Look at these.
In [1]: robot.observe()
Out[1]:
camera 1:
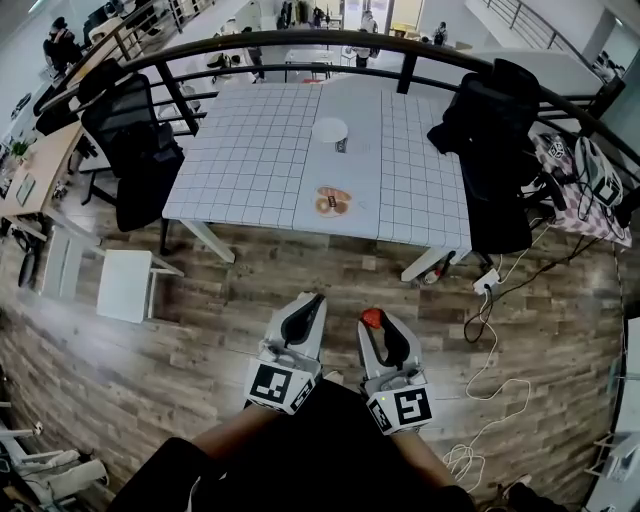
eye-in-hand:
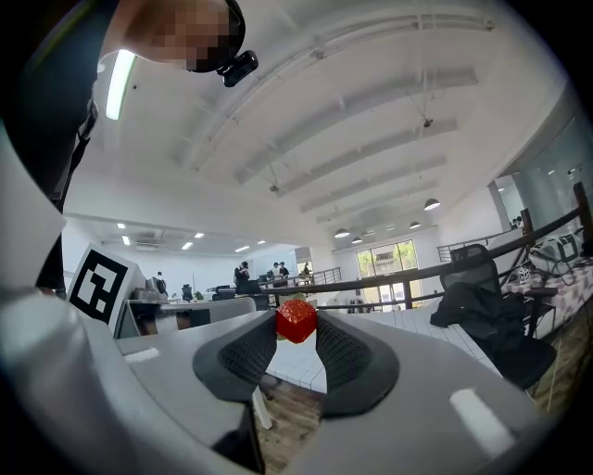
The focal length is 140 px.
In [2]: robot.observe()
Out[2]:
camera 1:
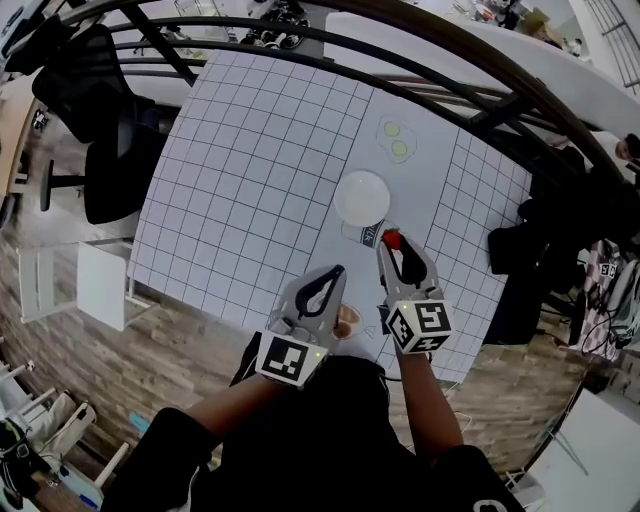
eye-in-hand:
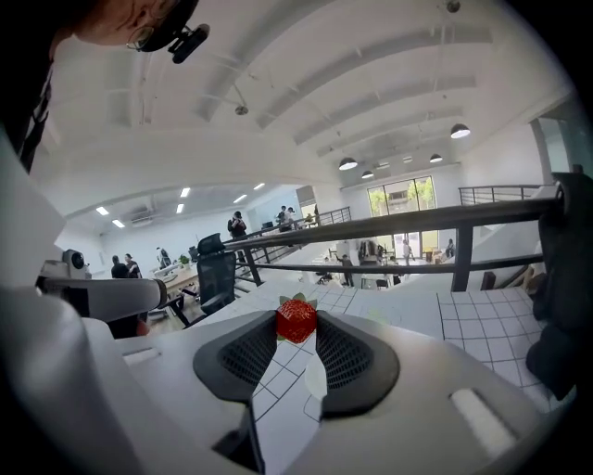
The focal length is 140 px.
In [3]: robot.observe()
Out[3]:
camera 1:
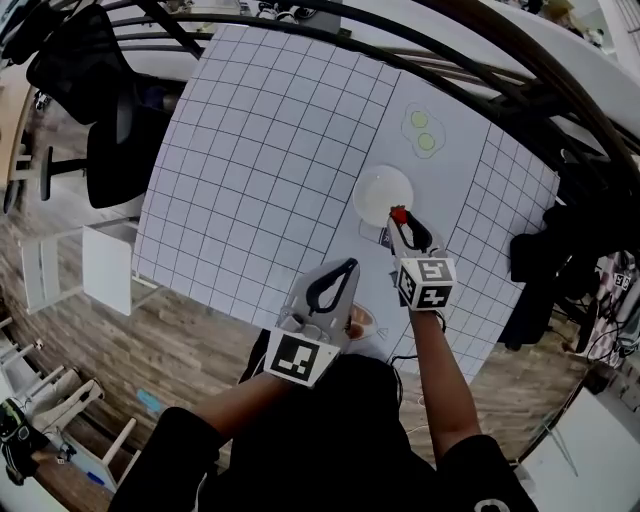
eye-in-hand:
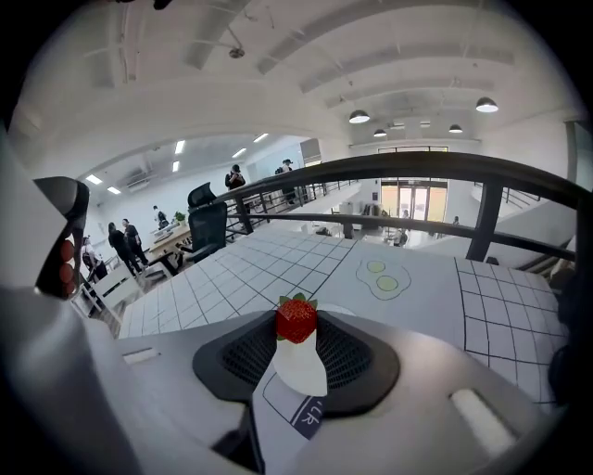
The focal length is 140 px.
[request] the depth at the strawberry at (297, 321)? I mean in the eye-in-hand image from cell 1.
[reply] 0.10 m
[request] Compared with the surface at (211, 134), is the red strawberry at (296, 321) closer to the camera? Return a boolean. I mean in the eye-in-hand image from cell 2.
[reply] True
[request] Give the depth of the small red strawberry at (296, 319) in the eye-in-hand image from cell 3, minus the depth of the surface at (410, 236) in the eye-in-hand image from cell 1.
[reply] -5.25 m
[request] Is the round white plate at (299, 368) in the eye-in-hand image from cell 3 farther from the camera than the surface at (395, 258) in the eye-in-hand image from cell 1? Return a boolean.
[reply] False
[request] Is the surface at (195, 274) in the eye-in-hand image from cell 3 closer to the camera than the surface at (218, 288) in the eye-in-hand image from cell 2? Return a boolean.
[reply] True
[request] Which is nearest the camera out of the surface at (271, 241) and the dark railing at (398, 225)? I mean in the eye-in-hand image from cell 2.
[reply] The dark railing at (398, 225)
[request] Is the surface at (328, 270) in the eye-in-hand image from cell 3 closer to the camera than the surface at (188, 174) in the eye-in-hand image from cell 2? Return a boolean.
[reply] True
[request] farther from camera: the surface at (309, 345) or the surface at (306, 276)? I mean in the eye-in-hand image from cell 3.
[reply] The surface at (306, 276)
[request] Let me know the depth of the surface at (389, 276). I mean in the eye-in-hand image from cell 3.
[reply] 0.28 m
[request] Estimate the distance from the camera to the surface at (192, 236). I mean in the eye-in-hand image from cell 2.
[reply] 5.81 m
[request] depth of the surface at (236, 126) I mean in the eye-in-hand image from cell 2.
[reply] 2.52 m
